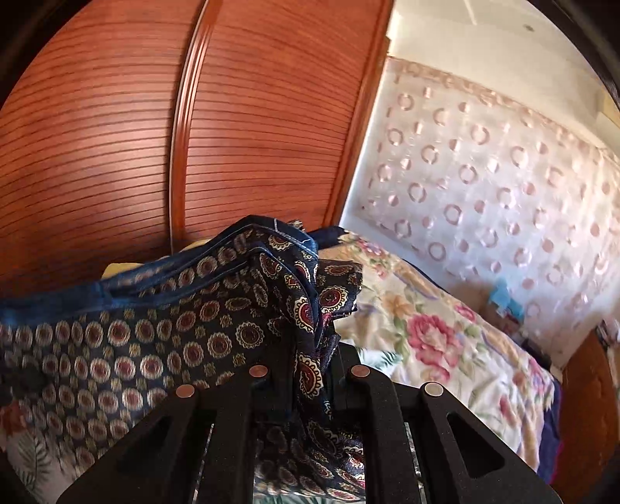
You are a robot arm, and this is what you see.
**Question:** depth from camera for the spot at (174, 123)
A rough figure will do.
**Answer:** That's 54 cm.

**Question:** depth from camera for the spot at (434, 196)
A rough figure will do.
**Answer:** That's 144 cm.

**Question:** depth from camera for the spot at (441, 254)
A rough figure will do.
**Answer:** That's 151 cm.

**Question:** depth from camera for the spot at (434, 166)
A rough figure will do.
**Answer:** That's 138 cm.

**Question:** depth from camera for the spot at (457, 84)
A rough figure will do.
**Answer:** That's 105 cm.

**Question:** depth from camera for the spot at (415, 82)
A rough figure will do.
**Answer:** That's 123 cm.

